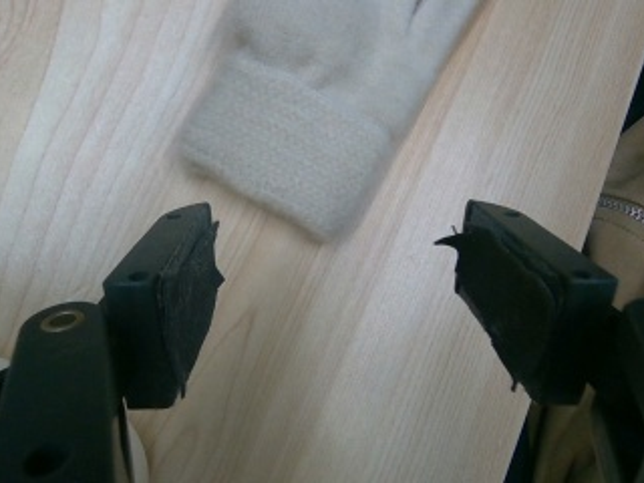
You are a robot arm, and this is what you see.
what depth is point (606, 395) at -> 0.073 m
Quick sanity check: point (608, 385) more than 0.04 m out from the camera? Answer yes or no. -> yes
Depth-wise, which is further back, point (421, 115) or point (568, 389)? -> point (421, 115)
